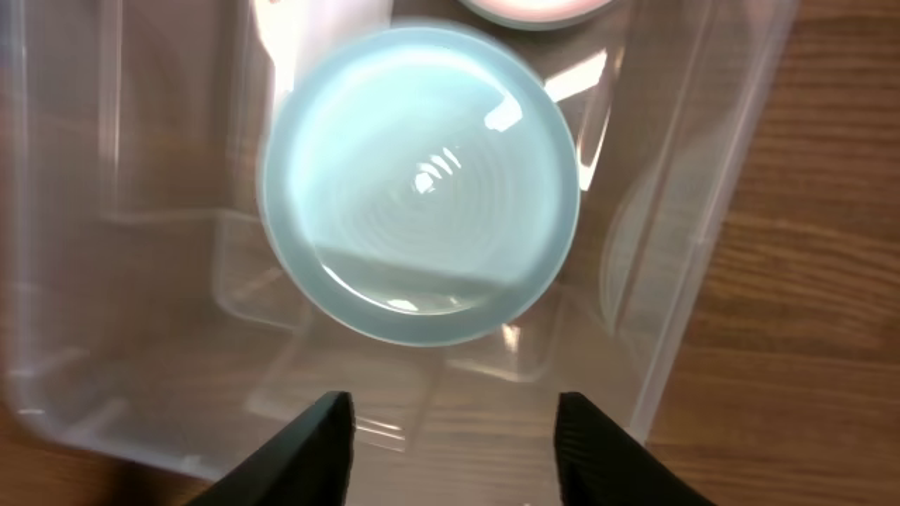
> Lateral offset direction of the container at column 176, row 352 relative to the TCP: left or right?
left
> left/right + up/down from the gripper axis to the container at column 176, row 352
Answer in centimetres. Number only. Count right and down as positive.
(-21.4, 15.0)
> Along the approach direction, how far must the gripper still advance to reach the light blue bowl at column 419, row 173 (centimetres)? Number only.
21.3
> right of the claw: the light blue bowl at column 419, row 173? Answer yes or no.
no
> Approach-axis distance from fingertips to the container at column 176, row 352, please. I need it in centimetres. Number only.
21.9
